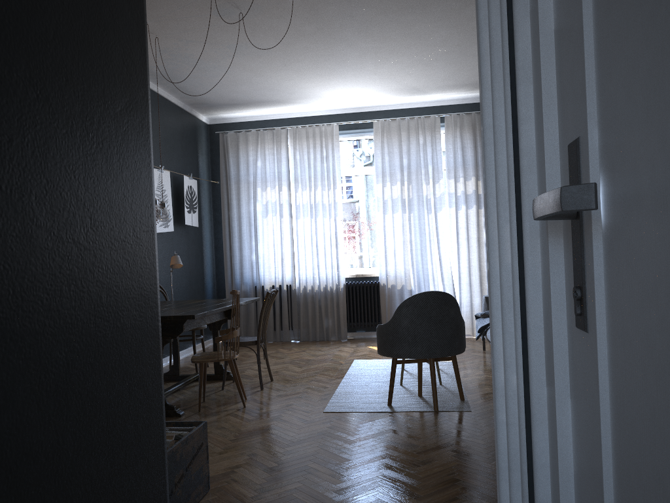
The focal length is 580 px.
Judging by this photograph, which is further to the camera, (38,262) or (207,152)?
(207,152)

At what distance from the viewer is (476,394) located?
430cm

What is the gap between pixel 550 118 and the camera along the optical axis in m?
0.71

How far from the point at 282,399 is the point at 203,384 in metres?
0.62

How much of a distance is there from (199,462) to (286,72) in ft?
14.6

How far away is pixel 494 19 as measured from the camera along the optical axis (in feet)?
2.61

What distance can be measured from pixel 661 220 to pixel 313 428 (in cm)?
338

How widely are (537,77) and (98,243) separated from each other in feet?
4.54

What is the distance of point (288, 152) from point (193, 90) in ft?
5.01

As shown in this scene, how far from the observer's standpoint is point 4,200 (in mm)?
1331

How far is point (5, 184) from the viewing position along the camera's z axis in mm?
1338

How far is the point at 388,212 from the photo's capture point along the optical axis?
24.0ft

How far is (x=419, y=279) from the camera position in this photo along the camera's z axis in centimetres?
728

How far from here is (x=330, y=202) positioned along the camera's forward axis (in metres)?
7.41

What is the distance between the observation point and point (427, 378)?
16.2 ft

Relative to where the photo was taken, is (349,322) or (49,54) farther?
(349,322)

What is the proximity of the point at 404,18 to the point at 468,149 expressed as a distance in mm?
2717

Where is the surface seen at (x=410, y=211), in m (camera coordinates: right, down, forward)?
(0.95, -0.62, 7.26)

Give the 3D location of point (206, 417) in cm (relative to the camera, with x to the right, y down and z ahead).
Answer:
(-89, 108, 400)

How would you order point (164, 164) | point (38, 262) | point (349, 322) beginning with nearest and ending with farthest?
point (38, 262)
point (164, 164)
point (349, 322)

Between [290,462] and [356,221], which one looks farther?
[356,221]

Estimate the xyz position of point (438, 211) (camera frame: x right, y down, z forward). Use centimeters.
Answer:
(129, -61, 721)

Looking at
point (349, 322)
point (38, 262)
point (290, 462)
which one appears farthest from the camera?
point (349, 322)
